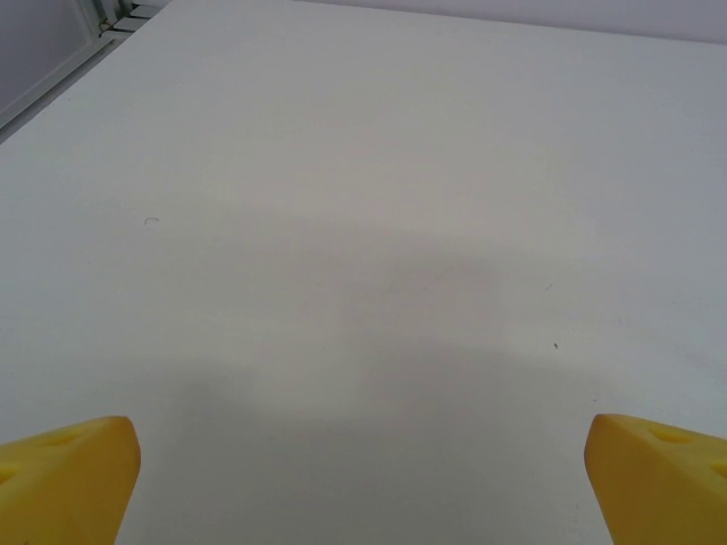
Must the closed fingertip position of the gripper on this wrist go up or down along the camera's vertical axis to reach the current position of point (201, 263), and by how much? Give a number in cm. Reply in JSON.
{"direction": "up", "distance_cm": 3.8}

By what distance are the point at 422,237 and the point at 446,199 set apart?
0.032 m

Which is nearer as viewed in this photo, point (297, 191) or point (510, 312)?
point (510, 312)

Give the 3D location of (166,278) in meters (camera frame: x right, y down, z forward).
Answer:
(-0.082, 0.003, 0.190)

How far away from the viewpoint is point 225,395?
0.514 feet

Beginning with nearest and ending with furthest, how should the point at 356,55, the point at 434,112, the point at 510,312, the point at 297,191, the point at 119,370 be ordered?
the point at 119,370, the point at 510,312, the point at 297,191, the point at 434,112, the point at 356,55

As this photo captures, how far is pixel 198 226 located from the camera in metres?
0.210

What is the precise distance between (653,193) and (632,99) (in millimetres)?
103

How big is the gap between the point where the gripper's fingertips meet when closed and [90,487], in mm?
52

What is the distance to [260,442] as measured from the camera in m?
0.147

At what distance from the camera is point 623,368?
0.549 feet

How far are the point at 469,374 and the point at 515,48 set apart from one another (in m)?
0.290

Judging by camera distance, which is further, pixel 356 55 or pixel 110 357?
pixel 356 55

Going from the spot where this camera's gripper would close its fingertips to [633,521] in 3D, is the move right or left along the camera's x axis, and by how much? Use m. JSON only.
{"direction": "right", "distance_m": 0.047}

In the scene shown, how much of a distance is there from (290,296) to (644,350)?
142 mm

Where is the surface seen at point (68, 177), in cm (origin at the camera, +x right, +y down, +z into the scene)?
(-15.2, -5.0, 23.1)

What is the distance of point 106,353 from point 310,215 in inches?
4.16

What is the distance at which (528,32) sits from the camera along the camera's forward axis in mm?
366

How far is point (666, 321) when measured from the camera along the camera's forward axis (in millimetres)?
182

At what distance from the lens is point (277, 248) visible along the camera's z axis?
20.3 centimetres

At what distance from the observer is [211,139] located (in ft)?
0.842

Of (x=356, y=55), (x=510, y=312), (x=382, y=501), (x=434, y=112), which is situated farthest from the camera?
(x=356, y=55)

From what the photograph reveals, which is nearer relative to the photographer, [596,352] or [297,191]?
[596,352]

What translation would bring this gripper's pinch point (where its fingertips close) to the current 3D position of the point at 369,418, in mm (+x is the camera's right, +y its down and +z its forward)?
(2, 15, 60)

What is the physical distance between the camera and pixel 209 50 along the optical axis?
12.93 inches

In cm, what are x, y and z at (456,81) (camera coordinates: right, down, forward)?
(6.7, -13.3, 30.8)

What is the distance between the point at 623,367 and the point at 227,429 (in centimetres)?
14.7
